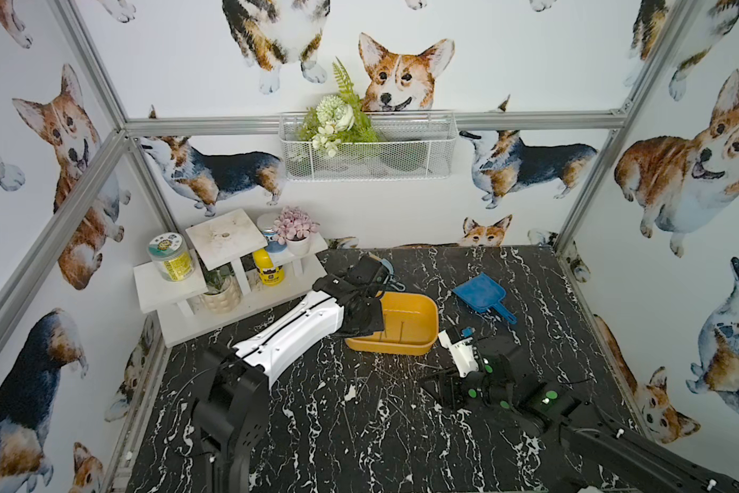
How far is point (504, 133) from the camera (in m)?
1.00
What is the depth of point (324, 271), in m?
1.17
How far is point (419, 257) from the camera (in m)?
1.23
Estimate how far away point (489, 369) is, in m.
0.63
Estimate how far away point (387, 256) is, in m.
1.23
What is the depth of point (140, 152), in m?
0.99
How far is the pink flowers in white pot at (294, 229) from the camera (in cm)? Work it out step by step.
True span ≈ 9.4 cm
Opposite edges: (283, 245), (306, 213)
Span in pixels = sqrt((306 - 283)^2 + (245 - 213)^2) = 39 px
Focal length ≈ 400 px
Depth = focal length * true span / span in pixels = 400 * 9.4 / 39 = 96.4 cm
